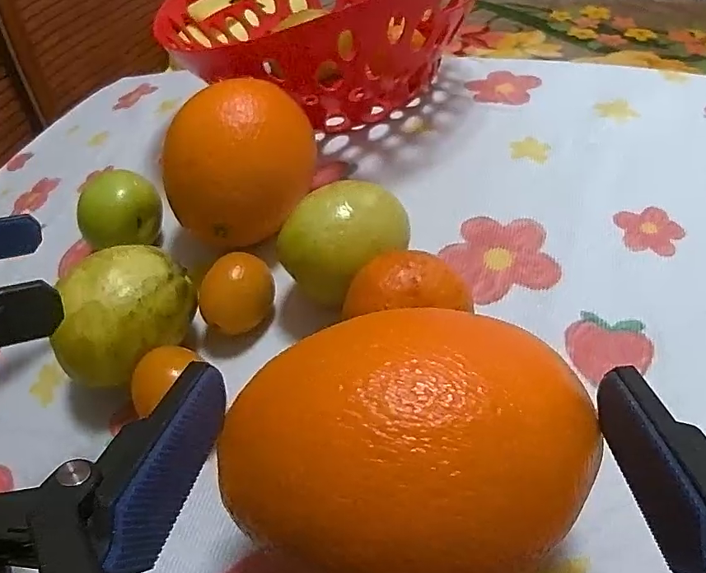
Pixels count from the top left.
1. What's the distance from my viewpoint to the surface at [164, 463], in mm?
Approximately 86 mm.
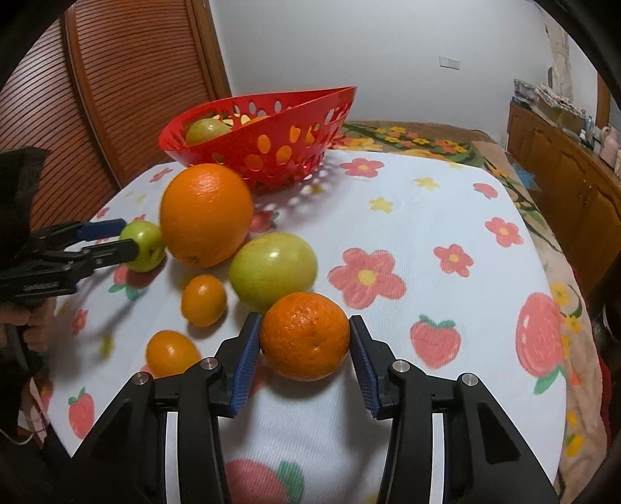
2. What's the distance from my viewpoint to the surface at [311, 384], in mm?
Approximately 122 mm.
